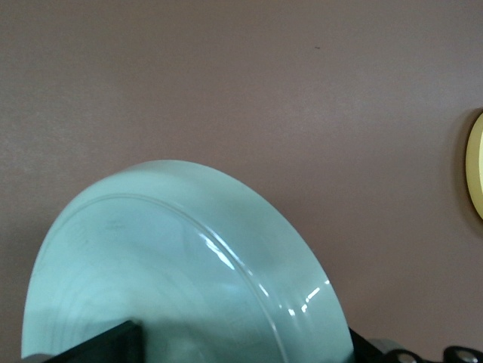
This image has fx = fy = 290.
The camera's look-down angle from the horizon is 65 deg.
